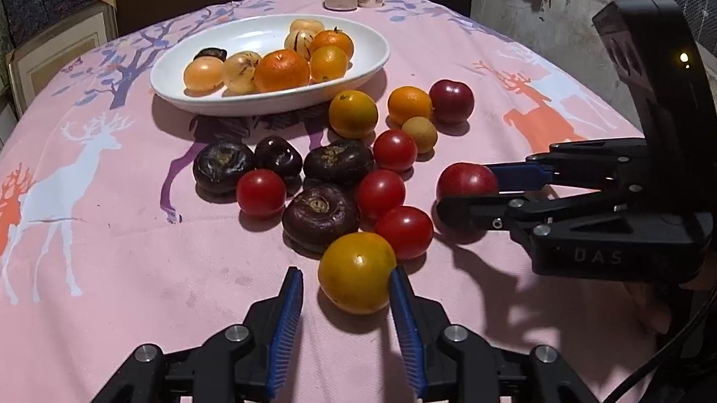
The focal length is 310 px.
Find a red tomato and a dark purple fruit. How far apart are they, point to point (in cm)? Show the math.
Red tomato: at (405, 226), depth: about 15.2 cm
Dark purple fruit: at (320, 215), depth: about 16.1 cm
Offset across the image: about 4.4 cm
Depth offset = 16.1 - 15.2 = 0.9 cm
Distance = sqrt(offset across the image^2 + depth offset^2) = sqrt(4.4^2 + 0.9^2) = 4.5 cm
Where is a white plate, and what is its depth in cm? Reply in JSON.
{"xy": [262, 33], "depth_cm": 36.9}
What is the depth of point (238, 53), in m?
0.242
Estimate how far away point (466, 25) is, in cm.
47.9
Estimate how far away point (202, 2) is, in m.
1.030
